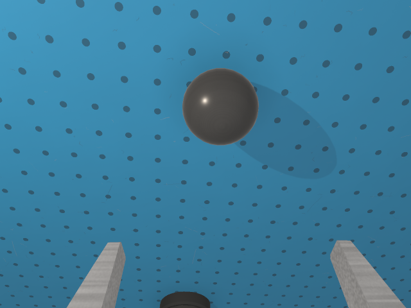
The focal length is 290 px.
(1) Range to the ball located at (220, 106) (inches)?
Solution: Roughly 8.6 in.
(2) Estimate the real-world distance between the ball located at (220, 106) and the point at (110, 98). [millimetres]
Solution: Roughly 124 mm in a straight line.
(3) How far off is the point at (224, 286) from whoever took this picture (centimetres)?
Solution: 48.1 cm, roughly.
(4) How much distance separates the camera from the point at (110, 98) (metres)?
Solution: About 0.282 m from the camera.
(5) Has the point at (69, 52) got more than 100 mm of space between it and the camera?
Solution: yes
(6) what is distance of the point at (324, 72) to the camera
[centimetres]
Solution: Its depth is about 26.9 cm.
